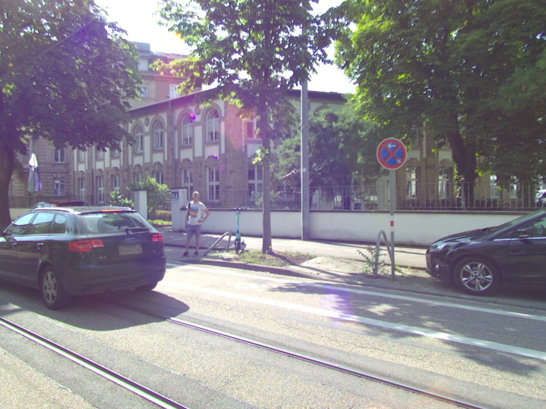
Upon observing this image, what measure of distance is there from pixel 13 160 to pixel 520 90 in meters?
24.4

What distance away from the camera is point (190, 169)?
27.4m

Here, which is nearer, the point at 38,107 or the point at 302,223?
the point at 302,223

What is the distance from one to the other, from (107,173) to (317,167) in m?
21.3

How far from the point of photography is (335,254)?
37.2 ft

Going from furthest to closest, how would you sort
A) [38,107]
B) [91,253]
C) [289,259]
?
1. [38,107]
2. [289,259]
3. [91,253]

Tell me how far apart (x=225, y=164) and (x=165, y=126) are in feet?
21.5

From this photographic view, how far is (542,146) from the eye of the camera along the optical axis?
1727 cm

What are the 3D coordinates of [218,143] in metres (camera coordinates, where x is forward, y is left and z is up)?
(25.58, 3.36, 3.60)

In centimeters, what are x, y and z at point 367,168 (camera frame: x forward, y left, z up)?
(1957, -424, 160)

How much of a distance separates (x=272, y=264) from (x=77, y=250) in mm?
5182

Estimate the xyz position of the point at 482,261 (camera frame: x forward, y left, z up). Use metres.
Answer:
(6.87, -3.21, -0.86)

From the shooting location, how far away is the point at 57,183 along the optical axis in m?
45.2

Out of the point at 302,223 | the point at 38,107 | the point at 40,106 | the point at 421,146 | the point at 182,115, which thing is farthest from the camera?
the point at 421,146

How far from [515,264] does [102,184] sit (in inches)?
1299

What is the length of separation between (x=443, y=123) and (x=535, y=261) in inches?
531

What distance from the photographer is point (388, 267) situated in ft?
28.6

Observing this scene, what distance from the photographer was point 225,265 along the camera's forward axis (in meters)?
10.0

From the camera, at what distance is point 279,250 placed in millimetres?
12328

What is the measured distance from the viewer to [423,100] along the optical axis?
2274 cm

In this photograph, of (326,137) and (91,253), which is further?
(326,137)

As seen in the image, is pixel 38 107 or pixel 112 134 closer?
pixel 112 134

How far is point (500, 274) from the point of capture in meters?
6.83
